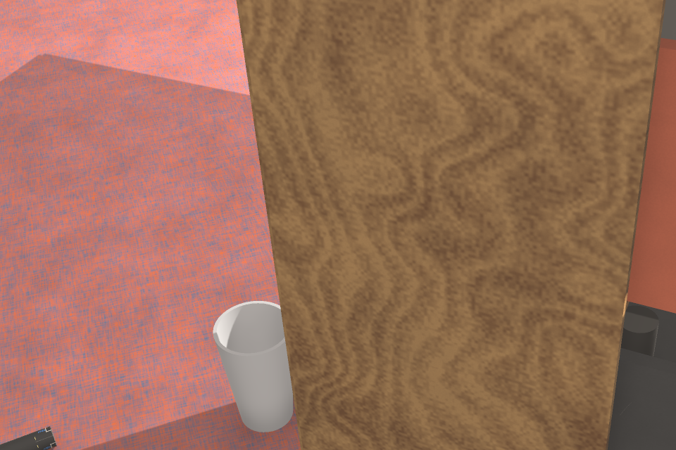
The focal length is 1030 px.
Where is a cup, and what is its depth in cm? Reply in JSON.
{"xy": [257, 370], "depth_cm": 82.8}
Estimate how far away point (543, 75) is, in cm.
41.9
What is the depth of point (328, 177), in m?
0.51
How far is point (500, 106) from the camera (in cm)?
43.7
